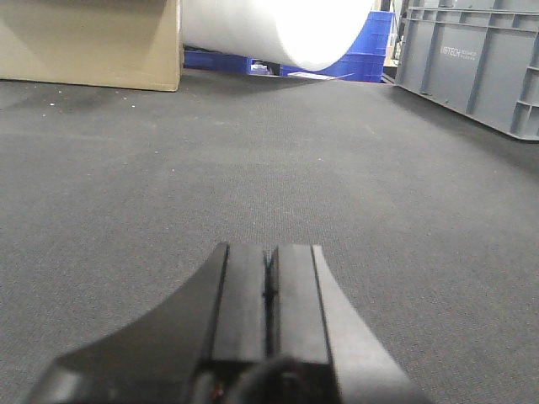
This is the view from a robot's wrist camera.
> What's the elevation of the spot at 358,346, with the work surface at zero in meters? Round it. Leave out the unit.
0.15
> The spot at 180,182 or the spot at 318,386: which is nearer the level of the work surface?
spot at 180,182
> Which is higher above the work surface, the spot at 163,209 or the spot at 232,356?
spot at 232,356
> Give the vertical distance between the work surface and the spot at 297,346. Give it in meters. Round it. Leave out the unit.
0.15
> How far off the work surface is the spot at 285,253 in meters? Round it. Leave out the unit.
0.15
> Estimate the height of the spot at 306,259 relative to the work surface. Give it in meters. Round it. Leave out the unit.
0.15
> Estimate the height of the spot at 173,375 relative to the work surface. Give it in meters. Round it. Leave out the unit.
0.16
